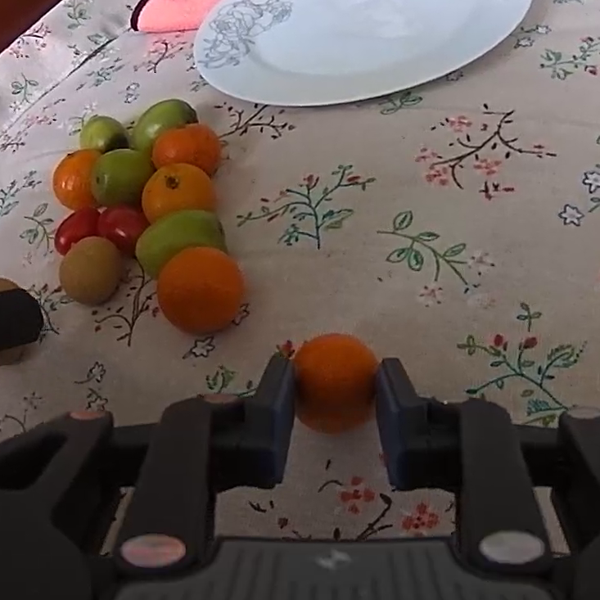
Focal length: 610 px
A vertical line starts at the photo's centre and slides sideways. To cross the orange near (200, 285) before reaching a side edge, which way should it slide, right or left?
Answer: left
With pixel columns counted from the left edge, is the centre column minus the orange near (200, 285)'s column positive or negative?
Answer: positive
